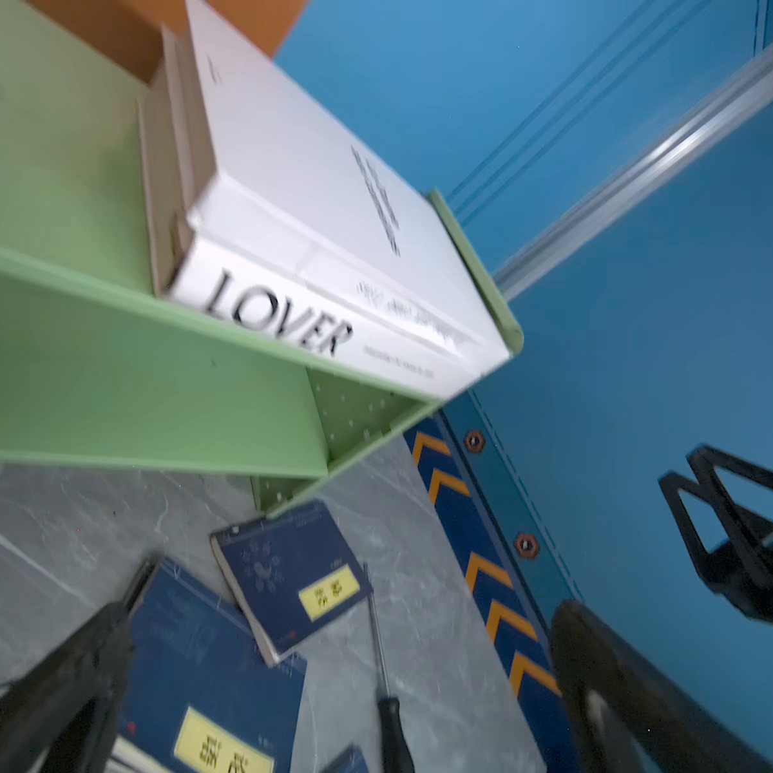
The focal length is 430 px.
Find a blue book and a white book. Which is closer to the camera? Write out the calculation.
Blue book: pixel (297, 578), depth ≈ 50.7 cm
White book: pixel (288, 189), depth ≈ 20.5 cm
Comparison: 20.5 < 50.7
Answer: white book
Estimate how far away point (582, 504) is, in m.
0.729
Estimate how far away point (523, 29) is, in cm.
46.0
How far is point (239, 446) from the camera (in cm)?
39.8
